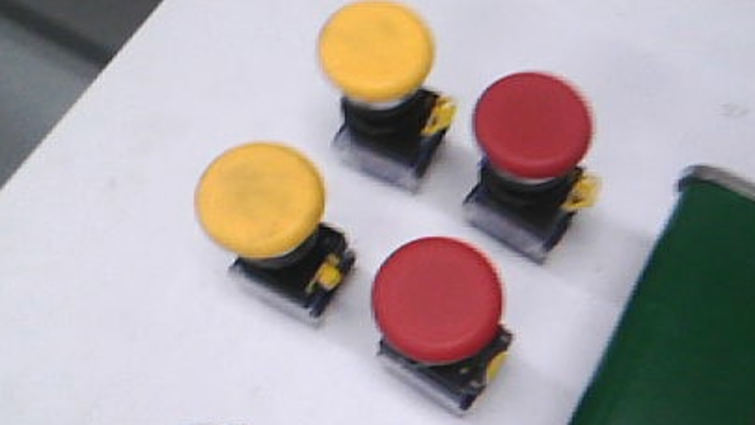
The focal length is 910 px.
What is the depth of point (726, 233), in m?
0.279
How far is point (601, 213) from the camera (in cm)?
35.6
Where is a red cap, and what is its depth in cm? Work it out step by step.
Location: (532, 120)
Edge pixels: (474, 126), (591, 126)
Size in pixels = 591 - 474 = 117 px
Real size: about 3.7 cm
Depth = focal length * real size / size in pixels = 910 * 3.7 / 117 = 28.8 cm
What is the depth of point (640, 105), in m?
0.375
